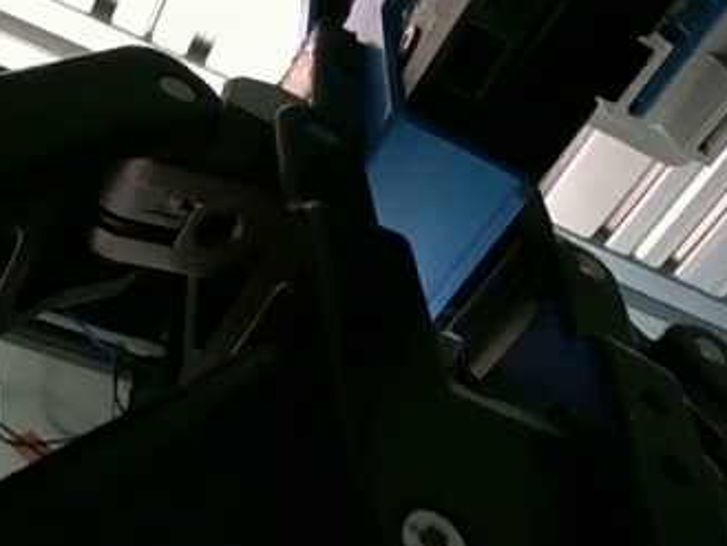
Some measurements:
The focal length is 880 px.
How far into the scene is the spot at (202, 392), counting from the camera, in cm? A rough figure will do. approximately 8 cm
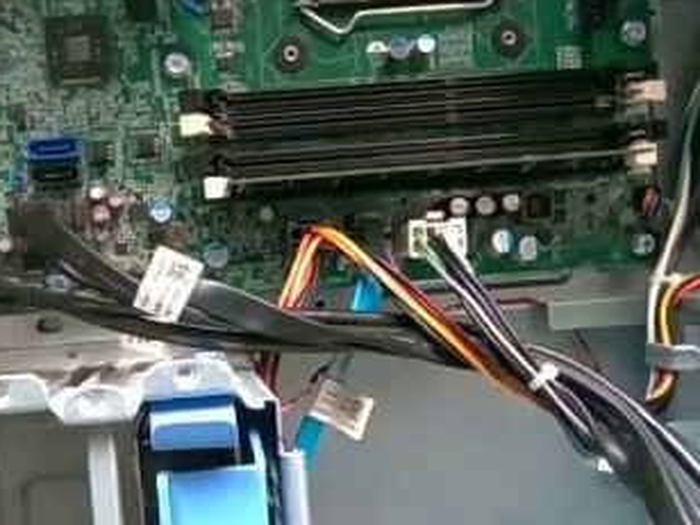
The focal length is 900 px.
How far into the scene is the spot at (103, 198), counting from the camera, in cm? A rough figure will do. approximately 29 cm
